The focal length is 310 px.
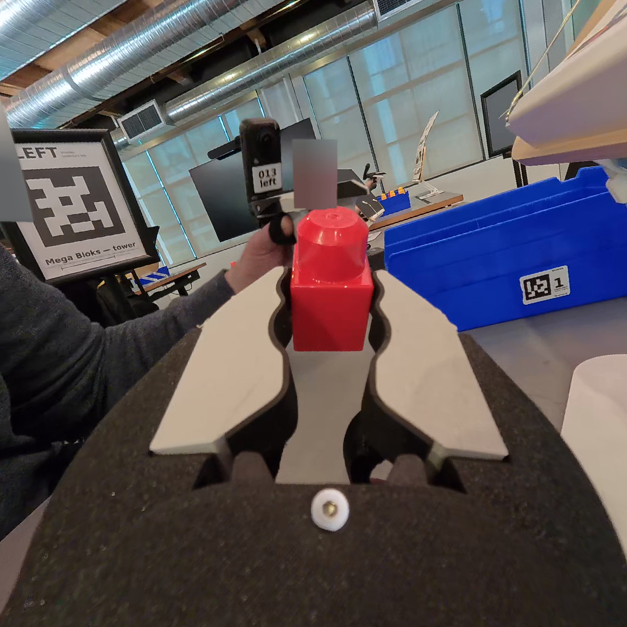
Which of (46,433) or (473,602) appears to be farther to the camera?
(46,433)

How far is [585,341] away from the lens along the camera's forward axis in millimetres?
238

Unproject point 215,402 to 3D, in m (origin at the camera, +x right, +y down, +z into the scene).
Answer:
(-0.022, 0.020, 0.072)

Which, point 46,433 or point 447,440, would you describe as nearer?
point 447,440

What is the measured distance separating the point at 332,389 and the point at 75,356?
0.303m

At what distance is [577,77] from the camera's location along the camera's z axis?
83mm

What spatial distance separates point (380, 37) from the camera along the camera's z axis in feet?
13.230

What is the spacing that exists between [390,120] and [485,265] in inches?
201.96

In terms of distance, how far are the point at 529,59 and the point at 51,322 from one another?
18.247 ft

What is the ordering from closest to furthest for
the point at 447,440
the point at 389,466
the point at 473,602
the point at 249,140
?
the point at 473,602 → the point at 447,440 → the point at 389,466 → the point at 249,140

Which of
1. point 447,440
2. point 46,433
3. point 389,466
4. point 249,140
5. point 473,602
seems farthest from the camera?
point 46,433

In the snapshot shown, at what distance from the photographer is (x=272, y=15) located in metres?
3.300

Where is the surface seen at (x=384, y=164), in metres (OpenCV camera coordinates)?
(1.139, -2.361, 4.657)

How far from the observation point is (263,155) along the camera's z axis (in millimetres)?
352

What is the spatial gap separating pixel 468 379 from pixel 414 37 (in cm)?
559.2

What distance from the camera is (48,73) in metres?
3.336

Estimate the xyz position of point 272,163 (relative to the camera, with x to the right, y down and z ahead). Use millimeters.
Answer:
(-48, -182, 364)

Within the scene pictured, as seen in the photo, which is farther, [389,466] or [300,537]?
[389,466]

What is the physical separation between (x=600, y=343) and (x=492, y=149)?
5.626 ft

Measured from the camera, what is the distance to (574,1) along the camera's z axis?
3220 millimetres

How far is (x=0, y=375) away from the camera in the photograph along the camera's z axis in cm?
32.4

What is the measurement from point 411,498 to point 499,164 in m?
5.317

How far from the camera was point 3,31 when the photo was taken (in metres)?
2.320
